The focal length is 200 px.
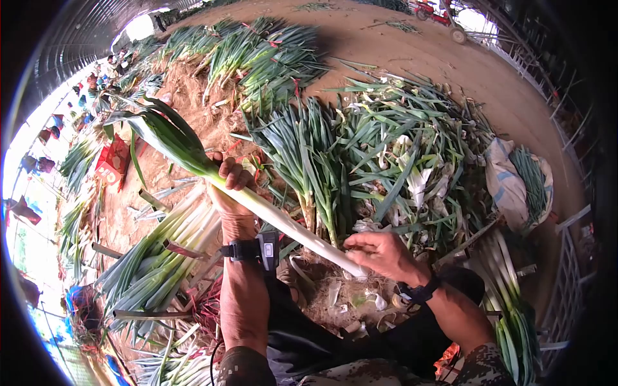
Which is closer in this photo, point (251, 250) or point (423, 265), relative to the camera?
point (423, 265)

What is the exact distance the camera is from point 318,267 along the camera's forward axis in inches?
33.04

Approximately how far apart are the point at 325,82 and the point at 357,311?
1.53 m

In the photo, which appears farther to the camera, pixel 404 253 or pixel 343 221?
pixel 343 221

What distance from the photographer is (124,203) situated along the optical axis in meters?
1.07

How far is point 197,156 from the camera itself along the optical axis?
305 mm

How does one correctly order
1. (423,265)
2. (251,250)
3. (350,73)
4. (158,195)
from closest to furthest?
(423,265) → (251,250) → (158,195) → (350,73)

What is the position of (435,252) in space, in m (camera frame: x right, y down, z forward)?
(0.610, 0.288, 0.755)

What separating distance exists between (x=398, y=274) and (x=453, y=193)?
0.77 metres

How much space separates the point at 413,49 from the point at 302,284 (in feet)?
9.32

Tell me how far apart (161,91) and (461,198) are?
10.420ft

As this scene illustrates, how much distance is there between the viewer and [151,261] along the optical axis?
0.58 metres

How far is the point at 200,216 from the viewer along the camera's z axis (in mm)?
697

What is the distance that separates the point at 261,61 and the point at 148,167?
1236 mm

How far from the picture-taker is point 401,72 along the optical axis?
1449mm

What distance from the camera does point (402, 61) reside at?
1.56 m

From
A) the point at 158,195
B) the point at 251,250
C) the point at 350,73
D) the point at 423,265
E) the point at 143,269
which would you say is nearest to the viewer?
the point at 423,265

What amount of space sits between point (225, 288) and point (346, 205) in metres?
0.65

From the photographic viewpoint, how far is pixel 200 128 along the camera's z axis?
127.2 centimetres

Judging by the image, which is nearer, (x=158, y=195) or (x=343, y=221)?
(x=343, y=221)

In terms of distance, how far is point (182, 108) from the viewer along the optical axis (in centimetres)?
143.7

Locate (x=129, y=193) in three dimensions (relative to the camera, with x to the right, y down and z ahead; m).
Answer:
(-1.465, 0.009, 1.141)

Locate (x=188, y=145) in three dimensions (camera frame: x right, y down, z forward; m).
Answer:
(-0.216, -0.086, 0.308)
